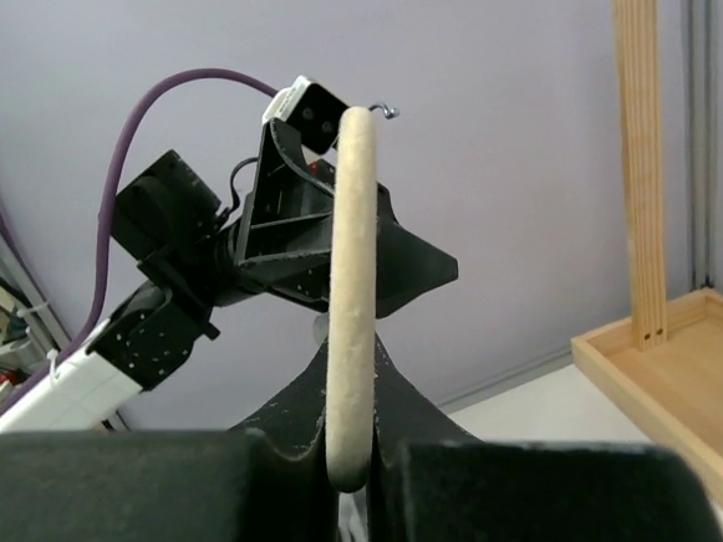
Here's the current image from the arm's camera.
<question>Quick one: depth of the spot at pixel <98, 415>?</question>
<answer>About 38.5 centimetres</answer>
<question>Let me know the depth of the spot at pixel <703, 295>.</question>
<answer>About 75.0 centimetres</answer>
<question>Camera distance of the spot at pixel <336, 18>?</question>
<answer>About 61.2 centimetres</answer>
